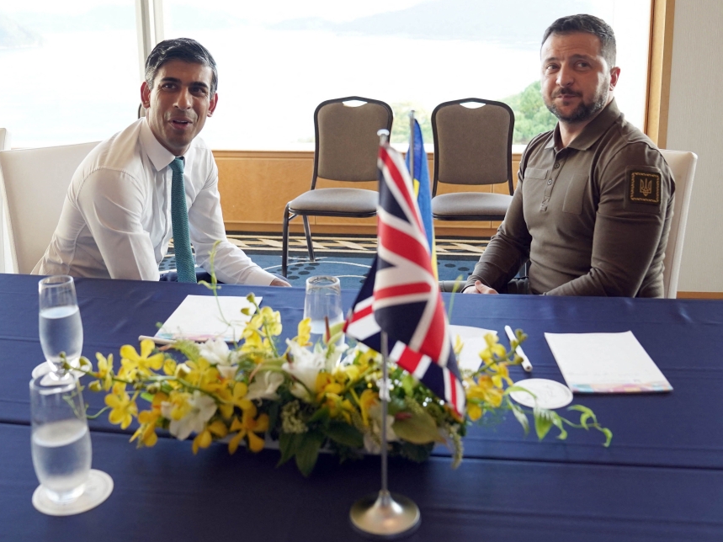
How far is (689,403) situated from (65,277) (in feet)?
3.62

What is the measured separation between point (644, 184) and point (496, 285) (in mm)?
602

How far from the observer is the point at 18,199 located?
86.7 inches

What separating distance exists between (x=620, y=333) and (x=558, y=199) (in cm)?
77

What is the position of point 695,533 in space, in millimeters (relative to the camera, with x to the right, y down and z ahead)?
(406, 318, 882)

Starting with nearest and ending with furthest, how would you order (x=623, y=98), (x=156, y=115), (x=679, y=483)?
(x=679, y=483) → (x=156, y=115) → (x=623, y=98)

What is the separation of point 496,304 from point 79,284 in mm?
1034

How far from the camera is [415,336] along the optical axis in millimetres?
819

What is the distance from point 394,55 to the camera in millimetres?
5477

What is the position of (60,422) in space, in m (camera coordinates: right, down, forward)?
(-0.37, 0.18, 0.88)

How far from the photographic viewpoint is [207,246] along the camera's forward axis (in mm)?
2484

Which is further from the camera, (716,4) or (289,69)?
(289,69)

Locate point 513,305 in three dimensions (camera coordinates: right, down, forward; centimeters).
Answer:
(35, 8, 167)

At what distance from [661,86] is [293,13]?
9.49 feet

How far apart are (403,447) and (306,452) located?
13cm

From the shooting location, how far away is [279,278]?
211 cm

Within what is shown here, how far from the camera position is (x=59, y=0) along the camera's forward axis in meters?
5.52

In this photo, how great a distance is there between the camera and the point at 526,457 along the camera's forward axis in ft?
3.45

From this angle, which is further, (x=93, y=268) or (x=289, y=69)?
(x=289, y=69)

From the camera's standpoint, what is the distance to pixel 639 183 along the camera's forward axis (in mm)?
1969

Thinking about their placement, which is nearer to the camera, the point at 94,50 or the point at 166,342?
the point at 166,342

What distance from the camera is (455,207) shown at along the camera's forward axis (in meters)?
3.83

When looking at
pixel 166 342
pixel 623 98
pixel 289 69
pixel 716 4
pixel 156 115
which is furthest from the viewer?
pixel 289 69
